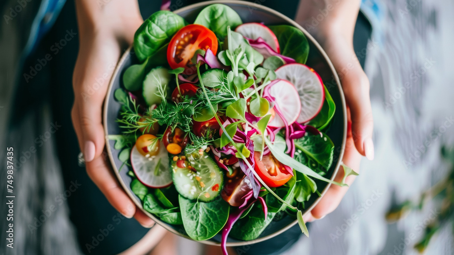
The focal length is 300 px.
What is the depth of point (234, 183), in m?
0.23
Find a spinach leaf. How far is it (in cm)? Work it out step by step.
Pixel: (156, 32)
Endpoints: (135, 52), (176, 14)
Span in pixels = √((176 - 135)² + (52 - 14)²) = 56 px
Real span ≈ 4.3 cm
Depth = focal length · real span / span in pixels = 300 · 4.3 / 56 = 23.0 cm
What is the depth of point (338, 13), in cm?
27.2
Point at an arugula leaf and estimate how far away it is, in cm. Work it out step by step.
Pixel: (296, 163)
Endpoints: (264, 142), (342, 186)
Span in pixels = √((342 - 264)² + (186 - 142)²) = 90 px
Real span ≈ 6.2 cm
Depth = focal length · real span / span in pixels = 300 · 6.2 / 90 = 20.7 cm
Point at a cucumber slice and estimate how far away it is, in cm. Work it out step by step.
Pixel: (198, 178)
Endpoints: (172, 171), (222, 185)
Span in pixels = √((222 - 172)² + (185 - 171)²) = 52 px
Real span ≈ 3.9 cm
Depth = focal length · real span / span in pixels = 300 · 3.9 / 52 = 22.5 cm
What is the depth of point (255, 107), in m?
0.21
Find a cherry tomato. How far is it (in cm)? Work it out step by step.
Pixel: (189, 45)
Endpoints: (167, 60), (211, 31)
Span in pixels = √((211 - 167)² + (60 - 31)²) = 53 px
Real span ≈ 4.0 cm
Depth = focal length · real span / span in pixels = 300 · 4.0 / 53 = 22.6 cm
